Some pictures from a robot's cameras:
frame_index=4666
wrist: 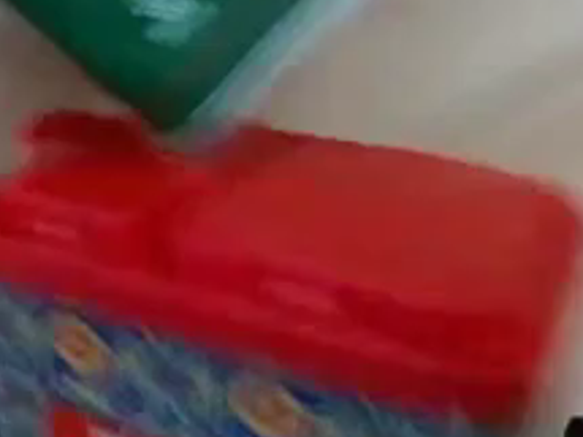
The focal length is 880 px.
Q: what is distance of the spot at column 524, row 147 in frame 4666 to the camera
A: 15.6 cm
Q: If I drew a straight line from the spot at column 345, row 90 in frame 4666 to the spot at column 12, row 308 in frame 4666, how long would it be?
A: 6.7 cm
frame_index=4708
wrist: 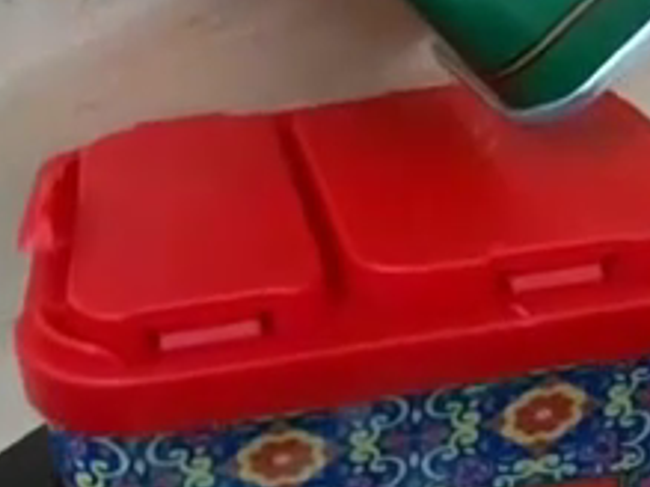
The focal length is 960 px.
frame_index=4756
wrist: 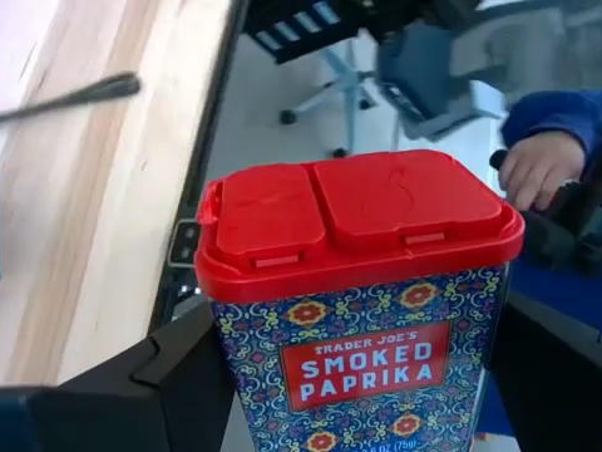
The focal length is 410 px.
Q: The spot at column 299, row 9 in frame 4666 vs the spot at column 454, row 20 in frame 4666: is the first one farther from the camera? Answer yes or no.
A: no
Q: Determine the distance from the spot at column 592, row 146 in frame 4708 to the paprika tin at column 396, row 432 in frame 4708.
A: 3.3 cm
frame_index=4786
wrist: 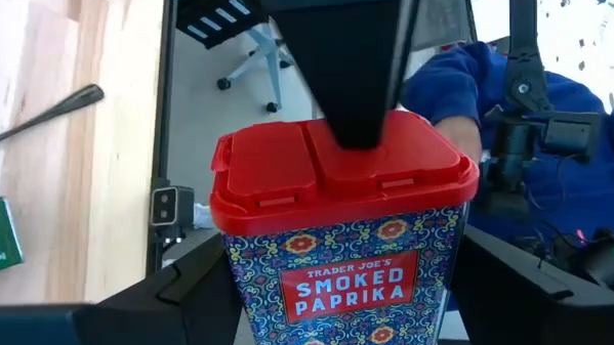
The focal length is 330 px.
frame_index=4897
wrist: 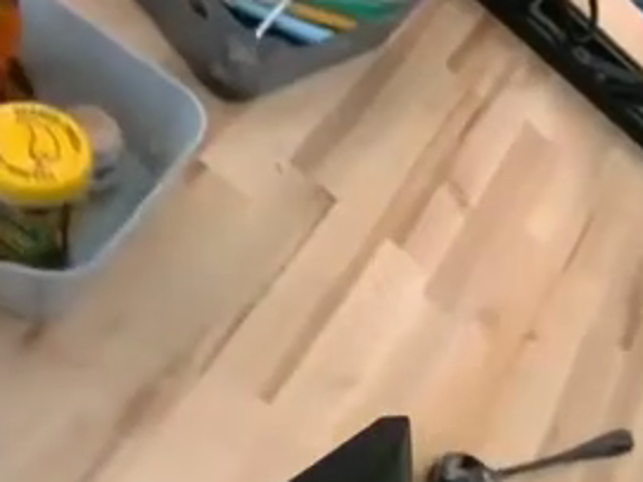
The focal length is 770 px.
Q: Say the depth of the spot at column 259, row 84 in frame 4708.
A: 10.9 cm
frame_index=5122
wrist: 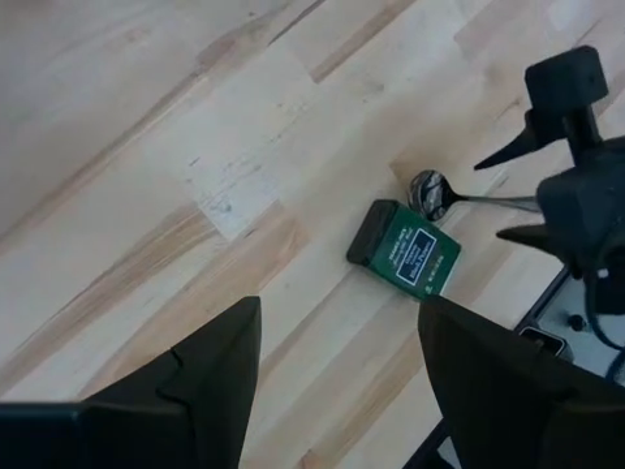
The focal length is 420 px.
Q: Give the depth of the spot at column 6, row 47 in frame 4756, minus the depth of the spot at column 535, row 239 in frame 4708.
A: 22.5 cm
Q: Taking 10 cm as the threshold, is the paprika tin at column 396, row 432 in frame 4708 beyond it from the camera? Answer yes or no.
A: no
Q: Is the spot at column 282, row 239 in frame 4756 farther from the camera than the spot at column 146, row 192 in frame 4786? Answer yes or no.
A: no
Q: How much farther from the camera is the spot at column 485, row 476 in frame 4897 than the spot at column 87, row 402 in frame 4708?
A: 43.1 cm
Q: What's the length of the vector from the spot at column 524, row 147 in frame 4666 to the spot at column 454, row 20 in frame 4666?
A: 2.8 cm
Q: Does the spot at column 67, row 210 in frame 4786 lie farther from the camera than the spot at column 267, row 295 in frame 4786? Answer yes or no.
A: yes
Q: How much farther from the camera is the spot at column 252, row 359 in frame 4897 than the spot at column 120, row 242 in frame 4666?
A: 40.5 cm
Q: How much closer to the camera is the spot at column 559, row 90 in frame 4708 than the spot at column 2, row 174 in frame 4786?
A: 21.7 cm
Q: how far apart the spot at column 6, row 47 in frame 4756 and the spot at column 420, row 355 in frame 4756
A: 35.4 cm
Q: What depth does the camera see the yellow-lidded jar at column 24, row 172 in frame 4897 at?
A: 37.9 cm
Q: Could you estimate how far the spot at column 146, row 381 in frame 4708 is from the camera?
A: 6.9 cm
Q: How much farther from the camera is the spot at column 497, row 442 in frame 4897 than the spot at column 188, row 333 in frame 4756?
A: 44.7 cm
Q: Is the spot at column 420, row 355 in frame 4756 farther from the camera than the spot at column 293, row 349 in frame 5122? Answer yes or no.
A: no
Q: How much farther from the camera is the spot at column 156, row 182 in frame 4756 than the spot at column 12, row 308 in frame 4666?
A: 28.7 cm
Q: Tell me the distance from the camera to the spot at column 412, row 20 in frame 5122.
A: 35.1 cm
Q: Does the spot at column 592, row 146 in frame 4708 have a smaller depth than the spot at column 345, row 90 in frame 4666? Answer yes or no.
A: yes
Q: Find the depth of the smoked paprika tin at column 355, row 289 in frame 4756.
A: 7.4 cm
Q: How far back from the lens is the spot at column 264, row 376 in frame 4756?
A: 8.3 cm
